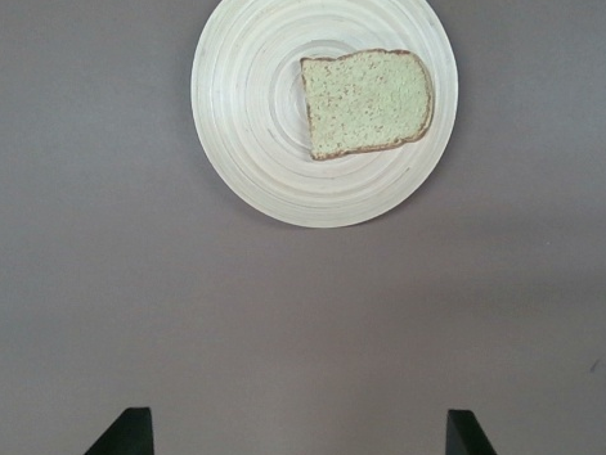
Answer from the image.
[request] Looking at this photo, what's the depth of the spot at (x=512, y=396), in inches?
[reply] 25.0in
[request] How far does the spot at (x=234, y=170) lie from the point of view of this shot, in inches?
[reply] 23.8in
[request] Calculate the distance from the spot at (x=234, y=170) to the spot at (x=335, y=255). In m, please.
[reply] 0.162m
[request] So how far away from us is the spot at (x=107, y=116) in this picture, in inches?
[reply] 24.8in
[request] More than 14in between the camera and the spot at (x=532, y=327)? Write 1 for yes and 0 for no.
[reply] 1
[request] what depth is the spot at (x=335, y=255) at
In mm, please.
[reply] 631mm
